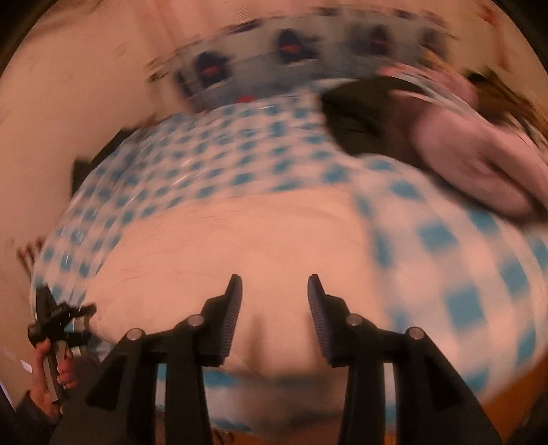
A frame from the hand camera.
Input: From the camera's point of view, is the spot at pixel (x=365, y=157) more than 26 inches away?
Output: no
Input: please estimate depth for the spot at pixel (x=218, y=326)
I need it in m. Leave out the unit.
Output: 0.080
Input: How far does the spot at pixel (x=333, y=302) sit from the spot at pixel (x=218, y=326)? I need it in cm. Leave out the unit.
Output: 5.6
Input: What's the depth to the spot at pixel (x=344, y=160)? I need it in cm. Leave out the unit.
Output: 46.8
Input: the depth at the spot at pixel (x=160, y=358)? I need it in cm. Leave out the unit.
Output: 6.5
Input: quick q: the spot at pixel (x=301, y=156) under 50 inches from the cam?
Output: yes
